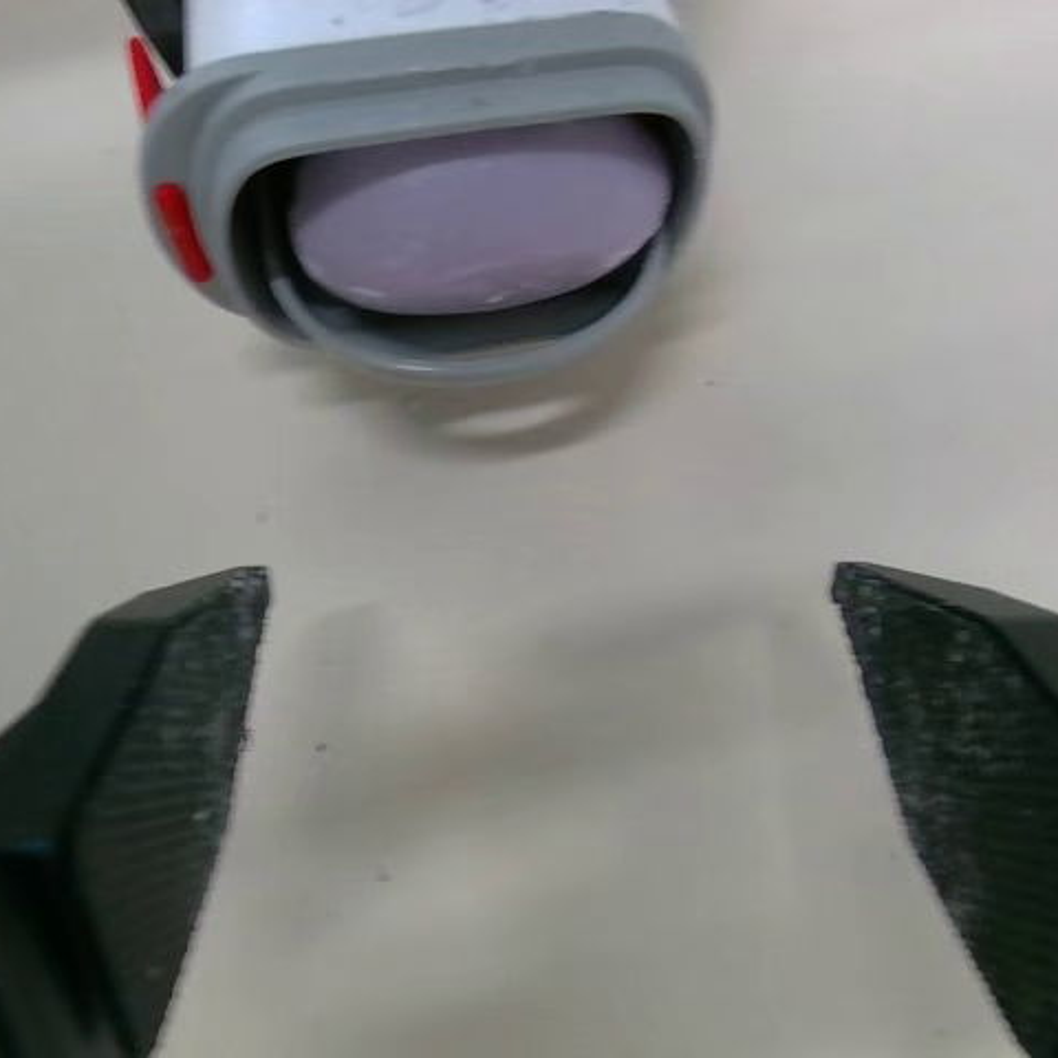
Input: How long is the purple soap bar at (474, 221) please? [cm] Round it.
Output: 5
Input: To pick up the purple soap bar at (474, 221), how wide is it across? [cm] Round it.
Output: 2
Input: The purple soap bar at (474, 221) is how far from the camera? [cm] Round it.
Output: 10
